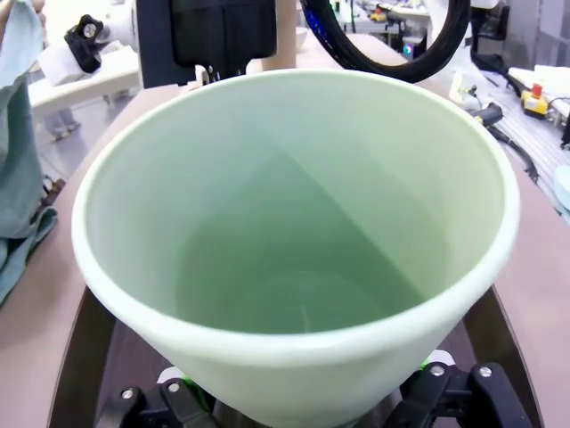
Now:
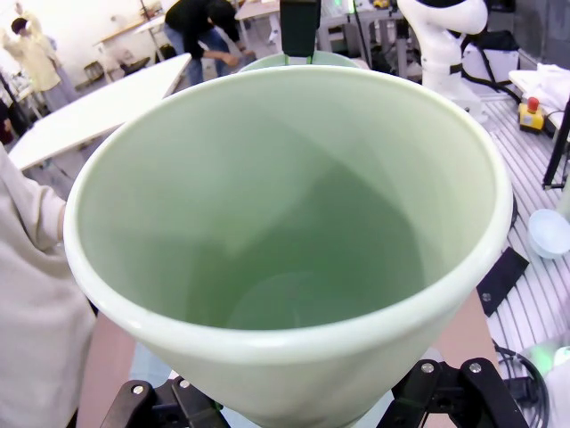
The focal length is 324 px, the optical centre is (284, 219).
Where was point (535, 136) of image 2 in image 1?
[539, 121]
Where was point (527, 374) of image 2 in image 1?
out of view
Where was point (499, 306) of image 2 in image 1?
hidden
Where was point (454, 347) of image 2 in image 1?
[543, 244]
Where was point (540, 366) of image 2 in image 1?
out of view
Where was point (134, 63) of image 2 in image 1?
hidden
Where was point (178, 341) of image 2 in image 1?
on the gripper
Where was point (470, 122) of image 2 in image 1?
on the gripper
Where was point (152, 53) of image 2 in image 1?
hidden
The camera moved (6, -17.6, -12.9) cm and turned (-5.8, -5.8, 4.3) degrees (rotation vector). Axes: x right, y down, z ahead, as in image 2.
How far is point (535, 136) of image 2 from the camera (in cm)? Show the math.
Match in image 1: (539, 121)
Lens distortion: too large to triangulate
Estimated depth: about 73.8 cm
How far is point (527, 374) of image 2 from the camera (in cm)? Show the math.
Match in image 1: out of view, so can't triangulate
Estimated depth: about 37.3 cm
